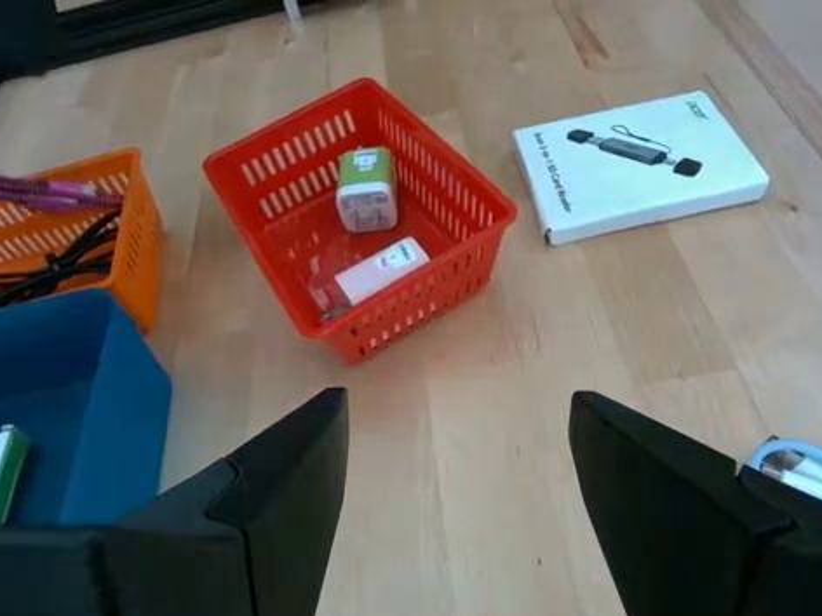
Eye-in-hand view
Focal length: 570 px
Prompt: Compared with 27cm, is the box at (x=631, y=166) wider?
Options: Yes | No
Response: No

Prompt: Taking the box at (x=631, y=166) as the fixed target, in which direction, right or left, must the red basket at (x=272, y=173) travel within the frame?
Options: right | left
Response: right

